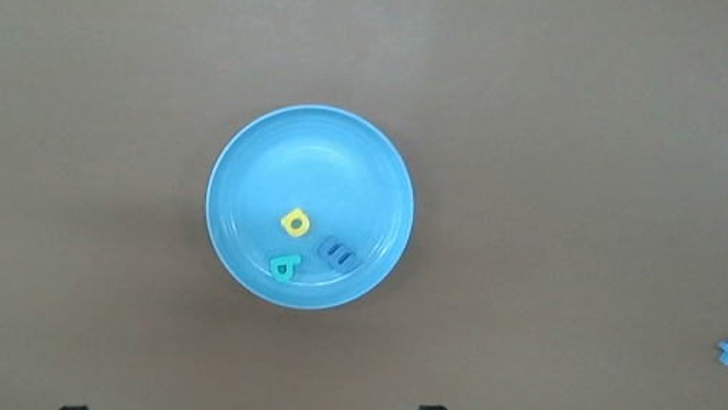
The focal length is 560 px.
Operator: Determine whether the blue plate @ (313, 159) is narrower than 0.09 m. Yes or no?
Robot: no
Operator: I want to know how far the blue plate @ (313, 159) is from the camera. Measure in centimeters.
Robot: 54.0 cm
